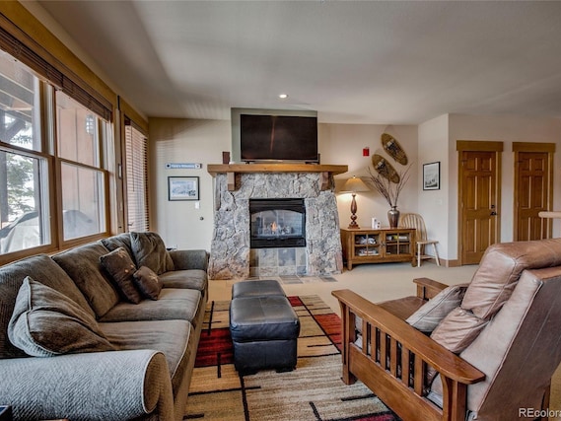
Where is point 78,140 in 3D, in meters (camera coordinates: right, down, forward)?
(-1.95, -0.68, 2.67)

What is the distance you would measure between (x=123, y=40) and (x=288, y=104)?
238cm

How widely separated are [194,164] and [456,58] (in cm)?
385

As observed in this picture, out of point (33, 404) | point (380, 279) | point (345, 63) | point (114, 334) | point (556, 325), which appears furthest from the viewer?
point (380, 279)

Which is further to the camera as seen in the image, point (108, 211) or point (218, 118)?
point (218, 118)

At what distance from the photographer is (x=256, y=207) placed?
444cm

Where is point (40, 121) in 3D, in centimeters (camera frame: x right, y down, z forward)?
(-183, -68, 210)

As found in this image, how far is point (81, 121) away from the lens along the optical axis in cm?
275

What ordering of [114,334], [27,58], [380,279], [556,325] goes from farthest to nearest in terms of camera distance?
[380,279] → [27,58] → [114,334] → [556,325]

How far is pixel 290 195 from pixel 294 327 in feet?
9.16

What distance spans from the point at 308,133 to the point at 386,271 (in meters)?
2.53

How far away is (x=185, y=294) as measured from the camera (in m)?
2.18

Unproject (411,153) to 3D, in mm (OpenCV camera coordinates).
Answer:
(2486, -1089, 5592)

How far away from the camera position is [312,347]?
223 cm

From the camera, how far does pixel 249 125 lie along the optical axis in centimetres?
431

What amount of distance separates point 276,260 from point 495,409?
3.47m

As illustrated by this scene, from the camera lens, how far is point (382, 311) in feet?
5.00

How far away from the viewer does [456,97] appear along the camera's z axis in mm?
4132

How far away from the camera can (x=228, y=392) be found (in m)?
1.70

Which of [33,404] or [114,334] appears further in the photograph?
[114,334]

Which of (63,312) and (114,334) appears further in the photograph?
(114,334)

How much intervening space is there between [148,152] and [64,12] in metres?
2.75

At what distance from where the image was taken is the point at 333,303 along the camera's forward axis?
3.23 metres
